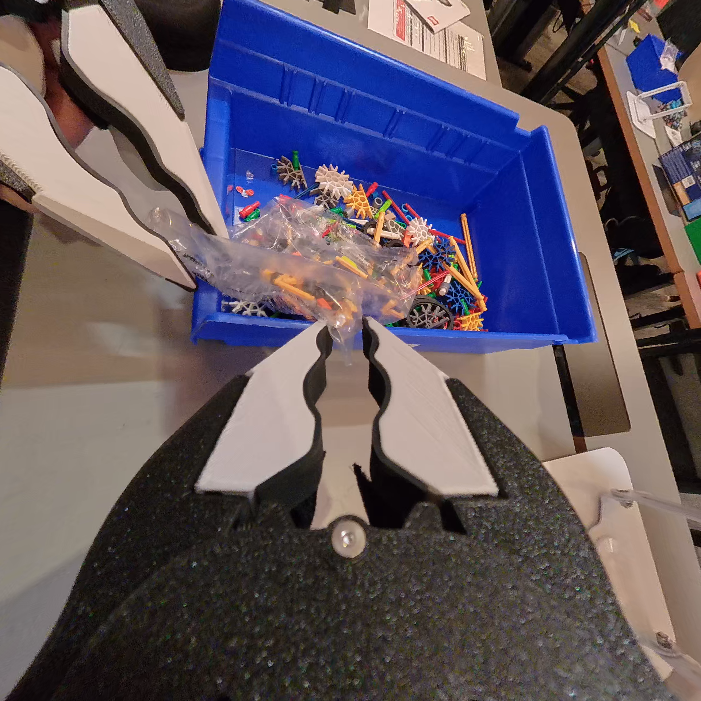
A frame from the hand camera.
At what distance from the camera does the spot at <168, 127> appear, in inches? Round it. ~5 in
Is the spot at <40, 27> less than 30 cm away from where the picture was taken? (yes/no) Yes
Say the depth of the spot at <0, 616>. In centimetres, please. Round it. ~16 cm
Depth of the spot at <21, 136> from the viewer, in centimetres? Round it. ~10 cm
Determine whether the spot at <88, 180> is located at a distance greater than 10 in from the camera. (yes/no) No
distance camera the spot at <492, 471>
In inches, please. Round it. ~3 in
